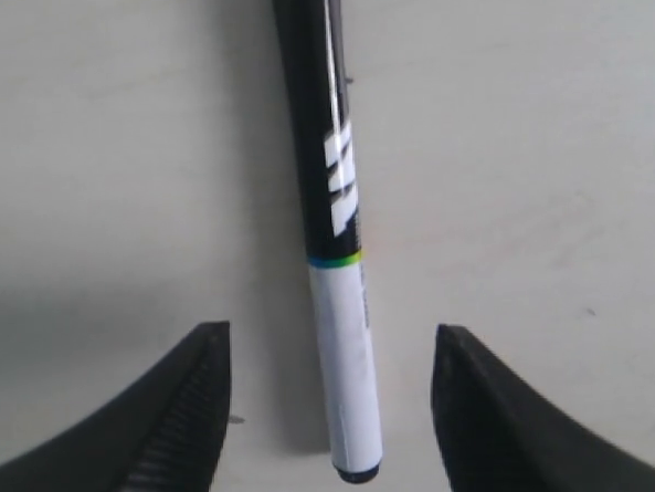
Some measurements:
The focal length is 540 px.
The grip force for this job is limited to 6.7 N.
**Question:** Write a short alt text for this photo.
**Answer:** A black and white marker-like stick lies on a pale surface near two dark gripper fingers.

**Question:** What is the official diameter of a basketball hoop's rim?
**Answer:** 18 inches (about 46 cm)

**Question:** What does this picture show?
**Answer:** It shows a slim black and white object like a marker on a light grey surface, with two blurry dark gripper fingers at the bottom.

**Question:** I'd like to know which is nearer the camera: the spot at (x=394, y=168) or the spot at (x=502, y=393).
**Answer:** the spot at (x=502, y=393)

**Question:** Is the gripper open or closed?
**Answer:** Open

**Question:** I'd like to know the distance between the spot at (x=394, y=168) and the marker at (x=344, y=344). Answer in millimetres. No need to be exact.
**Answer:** 49 mm

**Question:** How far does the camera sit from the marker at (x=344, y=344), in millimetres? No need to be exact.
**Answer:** 147 mm

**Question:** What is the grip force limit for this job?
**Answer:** 6.7 N

